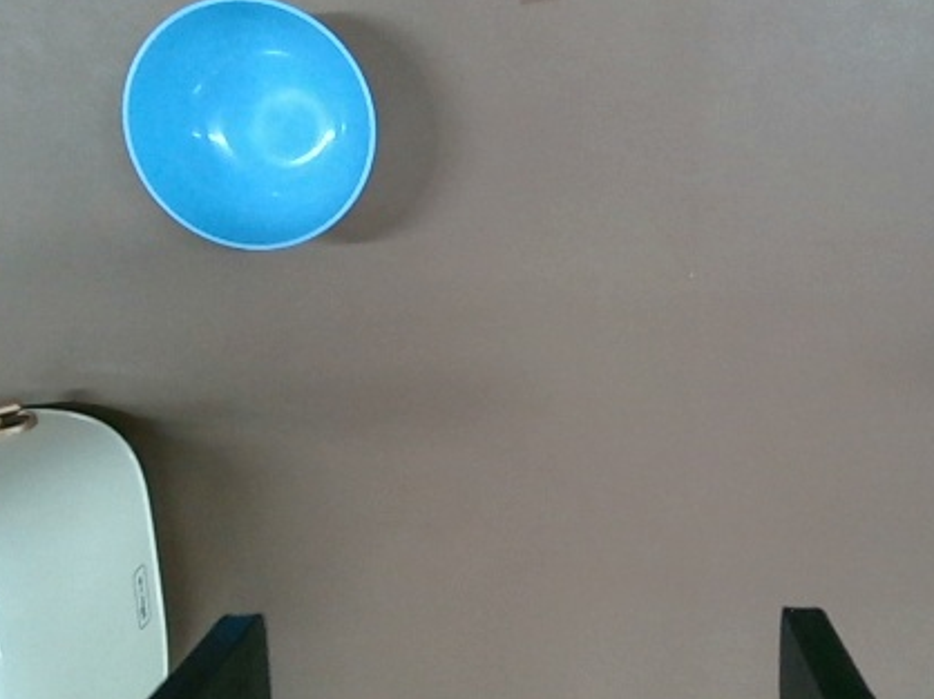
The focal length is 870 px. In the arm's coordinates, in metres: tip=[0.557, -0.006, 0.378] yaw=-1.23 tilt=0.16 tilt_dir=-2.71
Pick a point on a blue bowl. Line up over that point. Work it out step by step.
Blue bowl: pixel (251, 128)
Where the gripper would land: (556, 247)
Offset right in the image ≈ -0.176 m
Offset up in the image ≈ 0.078 m
Image right, in the arm's axes = (cos(yaw), sin(yaw)) = (cos(-1.23), sin(-1.23)) = (0.334, -0.942)
Image up, in the arm's axes = (-sin(yaw), cos(yaw)) = (0.942, 0.334)
Move = offset right × image right + offset up × image up = -0.176 × (0.334, -0.942) + 0.078 × (0.942, 0.334) = (0.015, 0.192) m
Goal = tip + move = (0.557, -0.006) + (0.015, 0.192) = (0.572, 0.186) m
Length of the move = √(0.015² + 0.192²) = 0.193 m
Lined up to begin with (within 0.02 m)? 0.193 ≥ 0.02, so no
